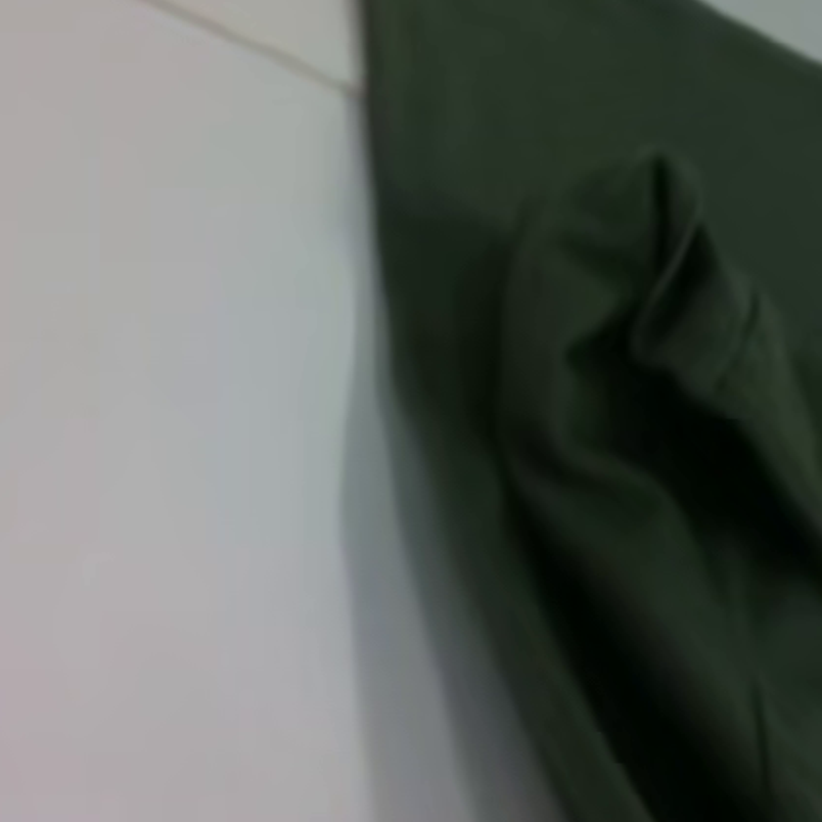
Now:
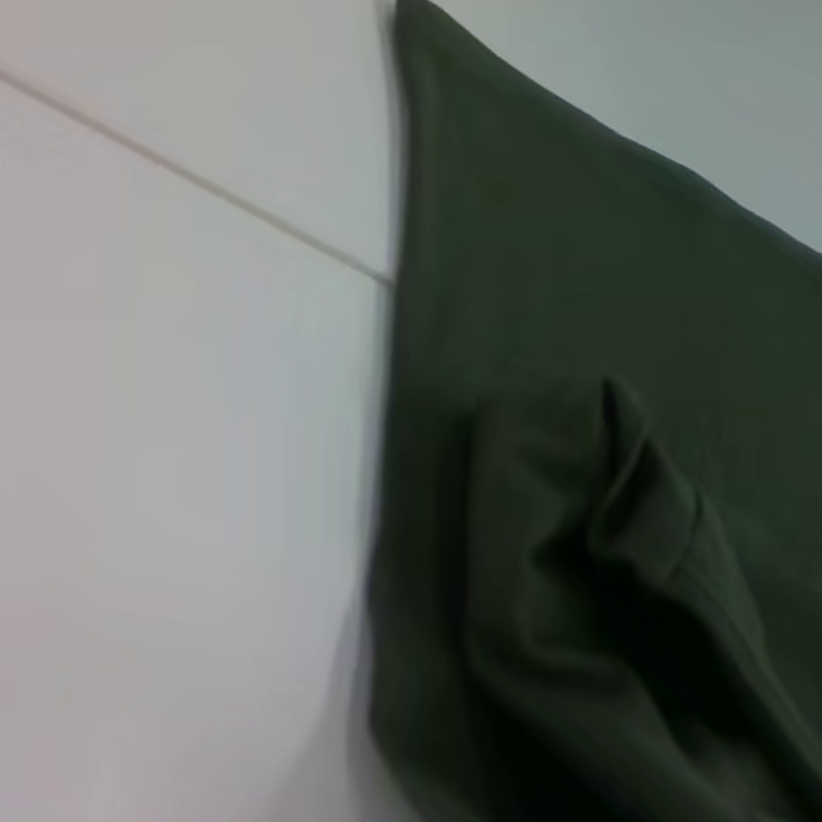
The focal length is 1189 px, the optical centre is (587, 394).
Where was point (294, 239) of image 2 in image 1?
[250, 50]
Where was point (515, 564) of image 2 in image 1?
[536, 359]
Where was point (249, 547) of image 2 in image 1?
[247, 352]
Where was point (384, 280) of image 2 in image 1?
[349, 90]
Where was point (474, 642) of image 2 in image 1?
[504, 438]
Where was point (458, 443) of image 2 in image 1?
[458, 247]
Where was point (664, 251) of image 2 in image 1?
[649, 57]
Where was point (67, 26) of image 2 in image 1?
out of view
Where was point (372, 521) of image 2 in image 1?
[377, 326]
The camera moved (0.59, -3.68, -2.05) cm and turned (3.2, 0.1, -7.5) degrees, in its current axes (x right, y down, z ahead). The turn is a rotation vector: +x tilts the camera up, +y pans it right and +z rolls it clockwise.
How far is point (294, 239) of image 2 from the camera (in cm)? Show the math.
Match in image 1: (250, 50)
Lens distortion: small
Without the rotation = (250, 50) rotated by (-3.2, -0.1, 7.5) degrees = (296, 80)
Parallax in y = 80 − 239 = -159 px
Pixels from centre = 80 − 394 = -314 px
Depth = (focal length × move down − pixels from centre × move ahead) ÷ parallax = (1189 × (-3.68) − (-314) × (-2.05)) ÷ (-159) = (-4375.52 − 643.7) ÷ (-159) = -5019.22 ÷ (-159) = 31.6 cm
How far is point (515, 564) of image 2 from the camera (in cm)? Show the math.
Match in image 1: (536, 359)
Lens distortion: small
Without the rotation = (536, 359) rotated by (-3.2, -0.1, 7.5) degrees = (535, 419)
Parallax in y = 419 − 564 = -145 px
Pixels from centre = 419 − 394 = 25 px
Depth = (focal length × move down − pixels from centre × move ahead) ÷ parallax = (1189 × (-3.68) − 25 × (-2.05)) ÷ (-145) = (-4375.52 − (-51.25)) ÷ (-145) = -4324.27 ÷ (-145) = 29.8 cm
